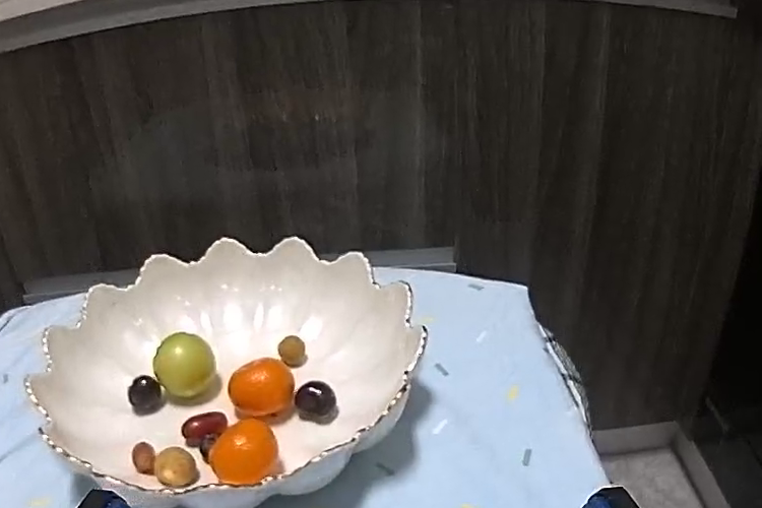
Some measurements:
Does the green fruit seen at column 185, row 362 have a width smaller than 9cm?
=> yes
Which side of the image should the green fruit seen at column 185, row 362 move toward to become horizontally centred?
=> right
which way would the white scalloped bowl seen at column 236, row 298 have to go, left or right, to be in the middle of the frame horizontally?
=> right
